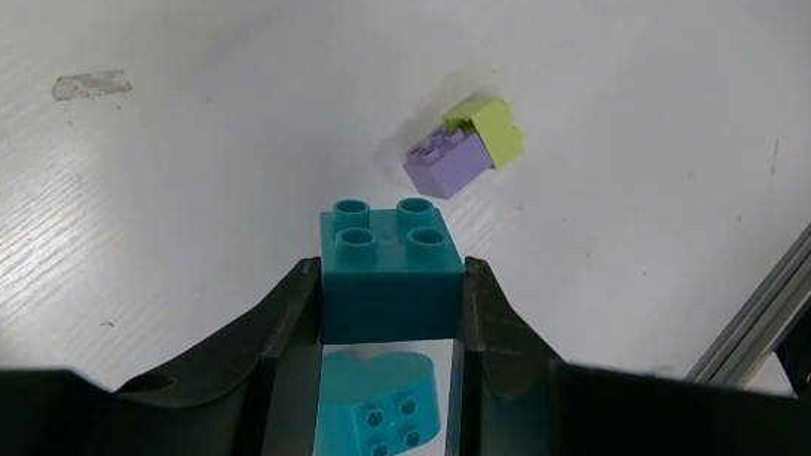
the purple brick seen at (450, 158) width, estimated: 0.040 m
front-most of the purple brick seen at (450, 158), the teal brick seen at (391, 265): The teal brick
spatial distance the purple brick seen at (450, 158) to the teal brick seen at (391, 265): 0.160 m
